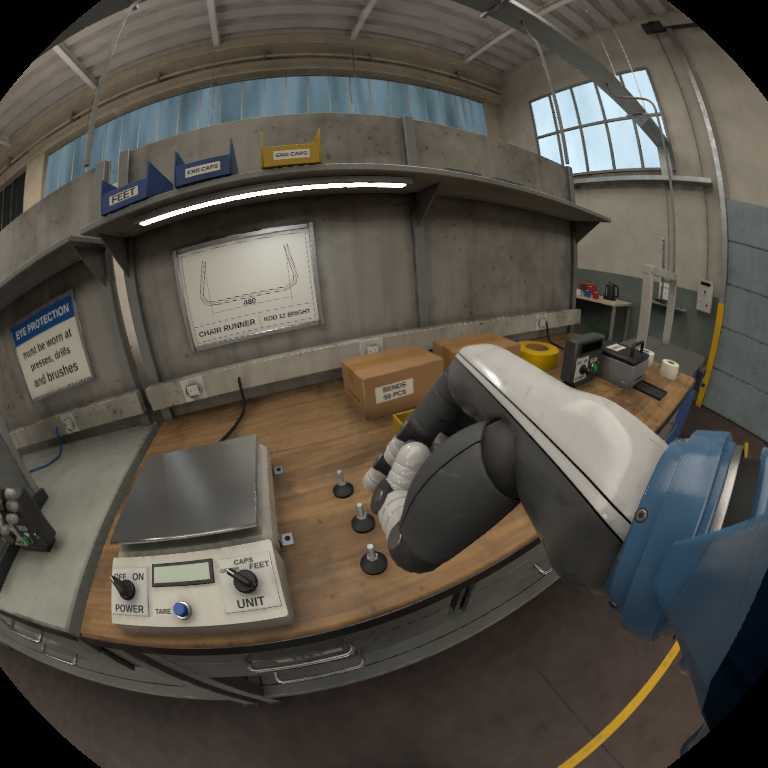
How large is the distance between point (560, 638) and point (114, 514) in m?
1.578

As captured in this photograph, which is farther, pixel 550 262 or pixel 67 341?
pixel 550 262

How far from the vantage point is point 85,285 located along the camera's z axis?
53.6 cm

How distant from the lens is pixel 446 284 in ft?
3.347

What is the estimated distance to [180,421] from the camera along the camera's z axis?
2.584 feet

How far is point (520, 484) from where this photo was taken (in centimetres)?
8.4

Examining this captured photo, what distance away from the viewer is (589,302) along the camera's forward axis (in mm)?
3292

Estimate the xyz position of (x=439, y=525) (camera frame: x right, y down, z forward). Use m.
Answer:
(0.022, 0.056, 0.103)

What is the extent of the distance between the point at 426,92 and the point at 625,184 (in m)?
3.242

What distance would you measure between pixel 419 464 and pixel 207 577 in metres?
0.351

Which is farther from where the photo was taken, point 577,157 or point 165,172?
point 577,157

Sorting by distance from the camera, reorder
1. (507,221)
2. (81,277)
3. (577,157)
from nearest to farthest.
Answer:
(81,277) → (507,221) → (577,157)

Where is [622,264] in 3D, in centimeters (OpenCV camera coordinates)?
(310.0, -155.3, 259.6)

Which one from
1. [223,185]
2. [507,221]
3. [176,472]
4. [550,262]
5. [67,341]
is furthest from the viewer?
[550,262]

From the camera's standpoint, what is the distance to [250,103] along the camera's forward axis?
7.156ft

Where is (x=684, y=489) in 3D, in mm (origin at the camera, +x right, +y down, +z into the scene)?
(68, 24, 36)

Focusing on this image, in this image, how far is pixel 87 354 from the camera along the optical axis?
60.4 cm

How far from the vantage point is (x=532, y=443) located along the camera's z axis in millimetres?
82

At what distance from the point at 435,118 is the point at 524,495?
517.3cm

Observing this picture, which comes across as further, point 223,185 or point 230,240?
point 230,240

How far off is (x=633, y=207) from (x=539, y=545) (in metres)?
4.107

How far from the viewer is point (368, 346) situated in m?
0.933

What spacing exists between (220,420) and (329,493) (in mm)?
499
